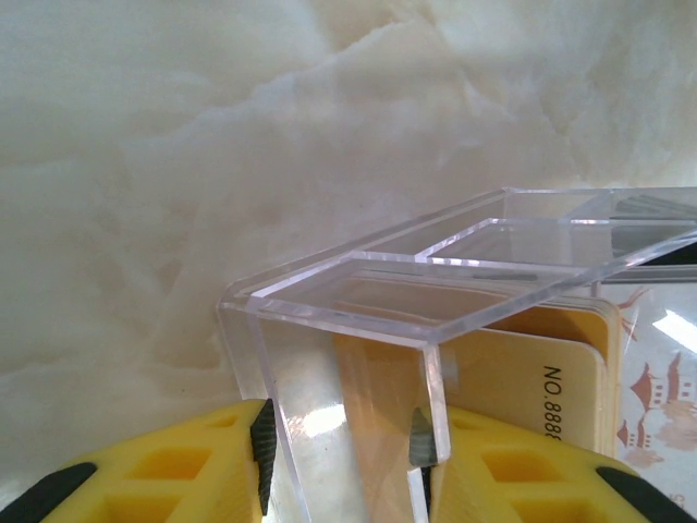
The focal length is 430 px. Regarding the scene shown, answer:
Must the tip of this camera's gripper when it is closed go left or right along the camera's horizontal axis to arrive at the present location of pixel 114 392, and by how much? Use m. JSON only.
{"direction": "left", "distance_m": 0.045}

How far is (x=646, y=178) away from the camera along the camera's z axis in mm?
182

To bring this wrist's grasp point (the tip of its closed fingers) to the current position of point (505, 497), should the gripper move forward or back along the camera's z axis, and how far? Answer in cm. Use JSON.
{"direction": "back", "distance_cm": 3.8}

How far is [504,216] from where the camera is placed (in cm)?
13.5

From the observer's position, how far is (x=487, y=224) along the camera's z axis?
0.425 ft

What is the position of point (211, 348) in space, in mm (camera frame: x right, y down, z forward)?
(-28, 18, 92)

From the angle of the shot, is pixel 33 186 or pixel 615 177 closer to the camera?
pixel 33 186

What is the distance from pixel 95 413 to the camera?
0.269 feet

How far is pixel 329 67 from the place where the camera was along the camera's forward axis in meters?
0.095

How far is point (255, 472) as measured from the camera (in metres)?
0.077

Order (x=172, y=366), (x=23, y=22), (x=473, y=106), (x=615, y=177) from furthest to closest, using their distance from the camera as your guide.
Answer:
(x=615, y=177), (x=473, y=106), (x=172, y=366), (x=23, y=22)

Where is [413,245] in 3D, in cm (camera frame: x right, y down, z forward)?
(2.0, -0.5, 11.7)

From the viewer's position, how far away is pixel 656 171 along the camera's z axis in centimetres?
18.6

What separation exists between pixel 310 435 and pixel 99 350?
0.056 meters

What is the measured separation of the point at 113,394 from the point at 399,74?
9.6 cm

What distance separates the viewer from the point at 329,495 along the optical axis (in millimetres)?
118

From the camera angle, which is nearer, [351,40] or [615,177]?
[351,40]

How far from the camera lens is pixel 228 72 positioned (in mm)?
84

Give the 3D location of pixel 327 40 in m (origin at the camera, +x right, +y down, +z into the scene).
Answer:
(-0.003, -0.049, 0.093)

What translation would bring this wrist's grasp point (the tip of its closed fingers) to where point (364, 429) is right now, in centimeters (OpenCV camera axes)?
(0.5, 0.8, 1.5)

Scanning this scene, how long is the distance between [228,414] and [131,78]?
0.064m

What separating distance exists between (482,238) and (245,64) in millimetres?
77

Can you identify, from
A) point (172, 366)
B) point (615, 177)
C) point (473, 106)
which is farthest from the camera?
point (615, 177)

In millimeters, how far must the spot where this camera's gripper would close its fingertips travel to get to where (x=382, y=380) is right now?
12

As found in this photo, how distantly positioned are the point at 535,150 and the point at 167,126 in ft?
0.371

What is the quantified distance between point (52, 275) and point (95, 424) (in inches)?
1.20

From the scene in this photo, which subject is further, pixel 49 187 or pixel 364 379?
pixel 364 379
